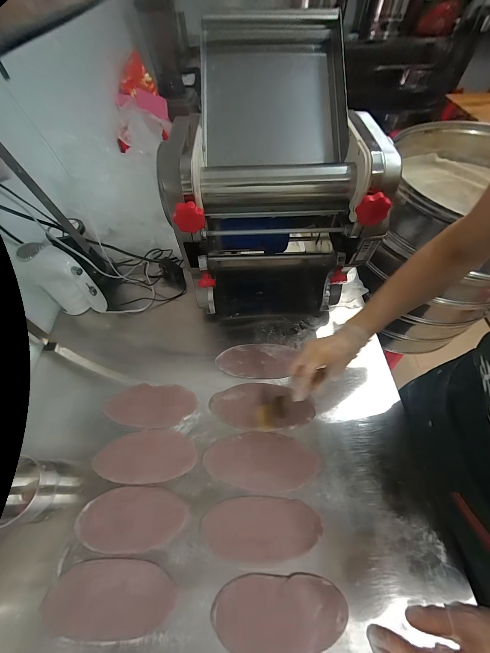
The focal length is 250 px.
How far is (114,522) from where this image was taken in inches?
16.05

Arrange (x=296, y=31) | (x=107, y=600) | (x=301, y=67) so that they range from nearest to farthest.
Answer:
(x=107, y=600) < (x=296, y=31) < (x=301, y=67)

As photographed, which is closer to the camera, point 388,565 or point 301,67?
point 388,565

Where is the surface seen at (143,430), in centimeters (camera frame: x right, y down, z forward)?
(-19.7, 20.3, 49.7)

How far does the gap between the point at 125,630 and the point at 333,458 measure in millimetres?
391

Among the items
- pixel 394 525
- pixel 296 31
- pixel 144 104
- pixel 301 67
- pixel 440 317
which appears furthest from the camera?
pixel 144 104

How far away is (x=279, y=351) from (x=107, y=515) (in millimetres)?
429

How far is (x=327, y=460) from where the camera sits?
468 millimetres

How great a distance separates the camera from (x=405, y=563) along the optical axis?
389mm

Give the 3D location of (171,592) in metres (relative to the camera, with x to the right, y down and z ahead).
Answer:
(-0.107, 0.387, 0.371)

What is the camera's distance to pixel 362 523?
0.416m

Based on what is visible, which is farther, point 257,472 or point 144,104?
point 144,104

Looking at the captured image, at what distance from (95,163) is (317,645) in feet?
3.352

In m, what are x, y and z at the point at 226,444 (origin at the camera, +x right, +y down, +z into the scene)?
(-0.035, 0.223, 0.481)

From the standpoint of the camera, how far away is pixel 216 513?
421 millimetres

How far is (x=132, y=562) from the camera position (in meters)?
0.390

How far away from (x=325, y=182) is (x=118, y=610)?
0.706 meters

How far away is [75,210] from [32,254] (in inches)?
6.98

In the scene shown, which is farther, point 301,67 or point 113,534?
point 301,67

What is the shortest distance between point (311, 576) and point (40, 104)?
1143 millimetres

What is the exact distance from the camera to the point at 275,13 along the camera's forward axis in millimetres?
432

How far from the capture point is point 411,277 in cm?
39.5

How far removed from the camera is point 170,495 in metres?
0.436
